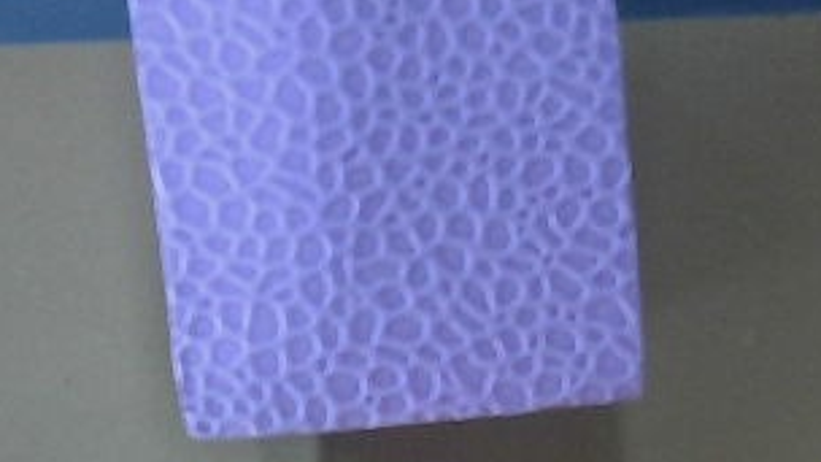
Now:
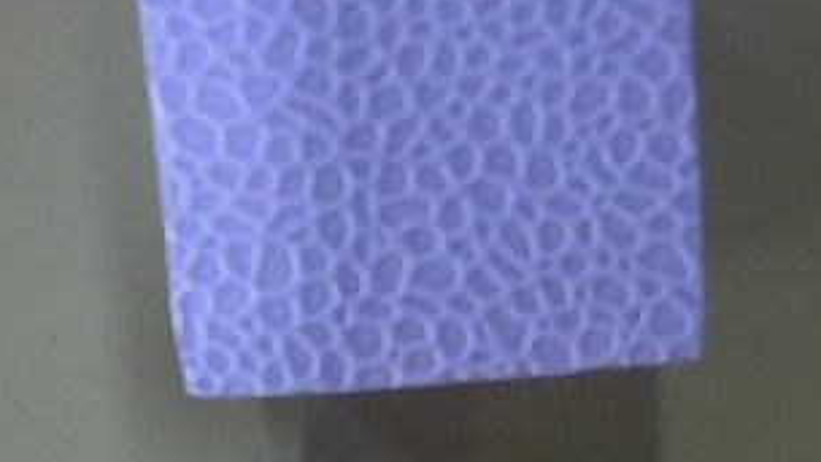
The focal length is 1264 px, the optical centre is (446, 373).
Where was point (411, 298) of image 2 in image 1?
[384, 349]
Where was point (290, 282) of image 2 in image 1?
[277, 336]
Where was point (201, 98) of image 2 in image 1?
[197, 177]
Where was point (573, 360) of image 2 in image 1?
[529, 401]
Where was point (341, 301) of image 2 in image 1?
[323, 352]
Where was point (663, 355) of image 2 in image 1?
[608, 395]
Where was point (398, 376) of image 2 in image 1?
[374, 418]
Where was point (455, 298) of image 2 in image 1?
[422, 348]
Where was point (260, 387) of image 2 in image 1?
[252, 429]
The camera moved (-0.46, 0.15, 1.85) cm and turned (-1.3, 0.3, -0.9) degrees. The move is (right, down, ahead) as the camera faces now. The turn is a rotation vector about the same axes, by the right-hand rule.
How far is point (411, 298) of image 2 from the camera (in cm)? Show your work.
Same point in image 1: (384, 349)
Lens distortion: small
Without the rotation = (384, 349) rotated by (1.3, -0.3, 0.9) degrees = (378, 319)
Shift in x = 378 − 411 = -33 px
Pixels from centre = 378 − 446 = -68 px
Depth = (focal length × move right − pixels from centre × move ahead) ÷ shift = (1264 × (-0.46) − (-68) × 1.85) ÷ (-33) = (-581.44 − (-125.8)) ÷ (-33) = -455.64 ÷ (-33) = 13.8 cm
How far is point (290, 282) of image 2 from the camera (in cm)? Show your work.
Same point in image 1: (277, 336)
Lens distortion: small
Without the rotation = (277, 336) rotated by (1.3, -0.3, 0.9) degrees = (271, 305)
Shift in y = 305 − 282 = 23 px
Pixels from centre = 305 − 373 = -68 px
Depth = (focal length × move down − pixels from centre × move ahead) ÷ shift = (1264 × 0.15 − (-68) × 1.85) ÷ 23 = (189.6 − (-125.8)) ÷ 23 = 315.4 ÷ 23 = 13.7 cm
